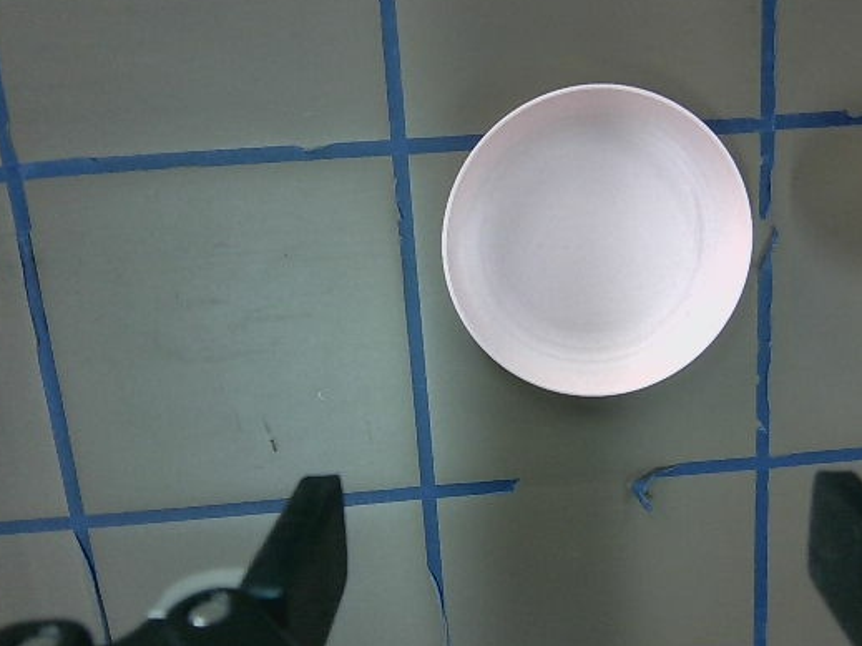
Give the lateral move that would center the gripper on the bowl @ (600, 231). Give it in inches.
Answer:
Roughly 1.3 inches right.
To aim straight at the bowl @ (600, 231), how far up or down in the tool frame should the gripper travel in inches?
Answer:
Target offset 0.5 inches up.
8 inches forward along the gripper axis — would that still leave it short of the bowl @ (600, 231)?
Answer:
yep
